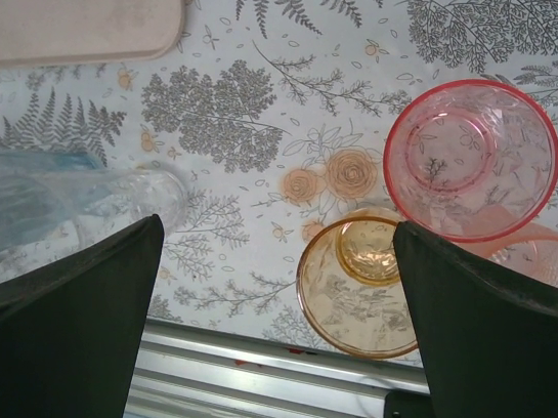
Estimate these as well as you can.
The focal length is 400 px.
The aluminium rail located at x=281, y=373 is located 25.4 cm from the end effector's fingertips.
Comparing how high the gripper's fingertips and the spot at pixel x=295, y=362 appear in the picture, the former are higher.
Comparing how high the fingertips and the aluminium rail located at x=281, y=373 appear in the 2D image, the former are higher.
